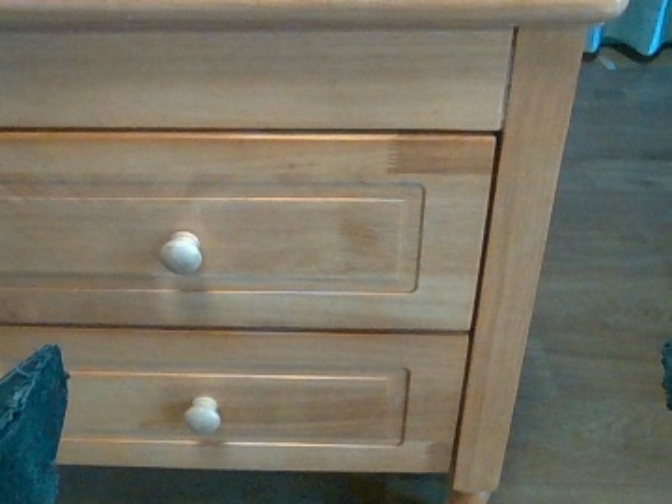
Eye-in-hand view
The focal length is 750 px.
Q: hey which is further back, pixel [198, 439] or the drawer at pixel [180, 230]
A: pixel [198, 439]
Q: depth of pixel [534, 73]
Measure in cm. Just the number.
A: 40.1
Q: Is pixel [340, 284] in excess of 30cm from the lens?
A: yes
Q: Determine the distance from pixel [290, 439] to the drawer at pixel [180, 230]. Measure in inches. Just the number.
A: 8.1
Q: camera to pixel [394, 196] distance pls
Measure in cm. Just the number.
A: 44.7
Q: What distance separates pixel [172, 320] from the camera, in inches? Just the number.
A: 19.9
